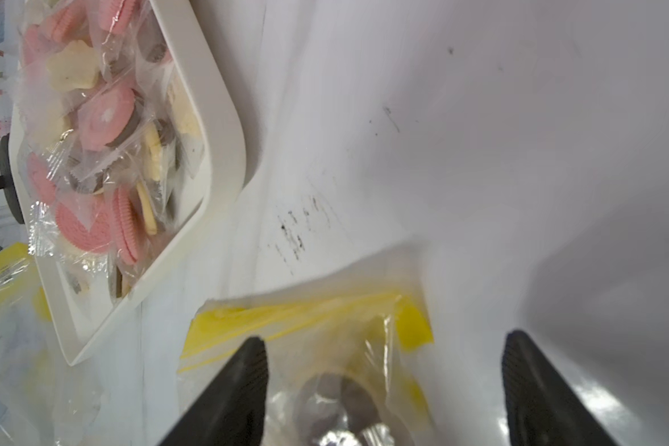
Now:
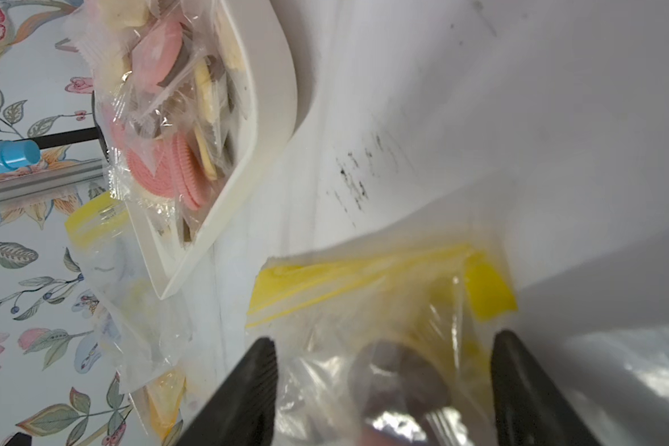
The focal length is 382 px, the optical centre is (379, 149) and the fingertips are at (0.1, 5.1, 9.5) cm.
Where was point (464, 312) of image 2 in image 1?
[393, 346]
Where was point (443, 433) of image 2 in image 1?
[375, 445]
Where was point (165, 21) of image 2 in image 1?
[116, 86]
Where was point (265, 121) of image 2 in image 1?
[218, 180]
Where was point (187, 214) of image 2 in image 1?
[122, 268]
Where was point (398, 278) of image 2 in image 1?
[341, 318]
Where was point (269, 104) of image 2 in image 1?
[222, 166]
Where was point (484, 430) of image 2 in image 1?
[409, 440]
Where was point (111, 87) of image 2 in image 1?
[48, 144]
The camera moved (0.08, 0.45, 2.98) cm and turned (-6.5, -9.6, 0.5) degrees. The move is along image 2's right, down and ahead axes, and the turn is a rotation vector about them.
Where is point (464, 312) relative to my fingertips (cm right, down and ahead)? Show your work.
In image 1: (393, 346)
Lens distortion: small, but non-square pixels can throw off triangulation
Estimated depth ≈ 9.7 cm
Right of the camera ≈ 2.2 cm
Down from the camera ≈ 3.9 cm
From the fingertips = (right, down, depth) - fingertips = (2.2, 3.9, 9.7) - (0.1, 5.1, 9.5) = (2.1, -1.2, 0.2) cm
Would closing now pinch that exact spot? maybe
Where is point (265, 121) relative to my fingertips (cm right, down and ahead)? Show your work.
In image 1: (218, 180)
Lens distortion: small
Corrected for the turn = (218, 180) rotated by (6.5, 9.6, -0.5) degrees = (289, 137)
Shift in x = 289 - 265 = 24 px
Pixels from centre = 289 - 379 = -90 px
Depth = (focal length × move right - pixels from centre × move ahead) / shift = (382 × 0.08 - (-90) × 2.98) / 24 = (30.56 - (-268.2)) / 24 = 298.76 / 24 = 12.4 cm
Right of the camera = (x - centre x) × depth / focal length = (265 - 379) × 12.4 / 382 = -3.7 cm
Down from the camera = (y - centre y) × depth / focal length = (121 - 149) × 12.4 / 382 = -0.9 cm
From the fingertips = (right, down, depth) - fingertips = (-3.7, -0.9, 12.4) - (0.1, 5.1, 9.5) = (-3.8, -6.0, 2.9) cm
Would closing now pinch that exact spot? no
